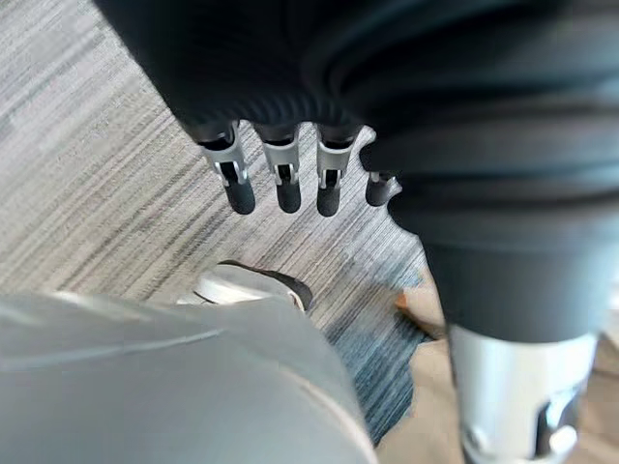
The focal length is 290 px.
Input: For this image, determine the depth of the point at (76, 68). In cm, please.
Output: It's about 51.4 centimeters away.
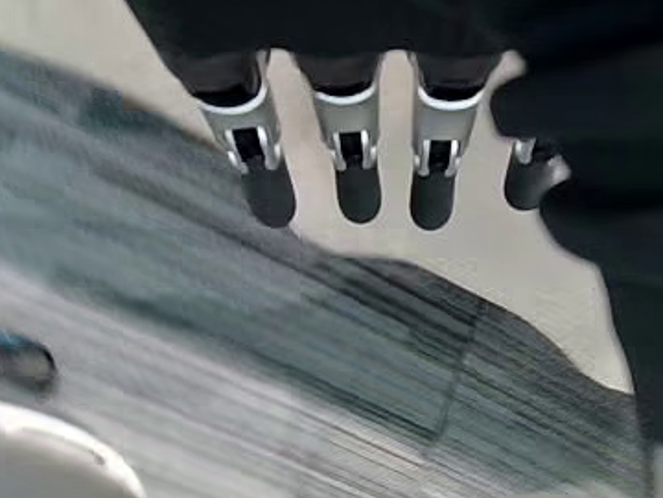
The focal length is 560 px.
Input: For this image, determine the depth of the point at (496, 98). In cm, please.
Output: It's about 6.7 centimeters away.
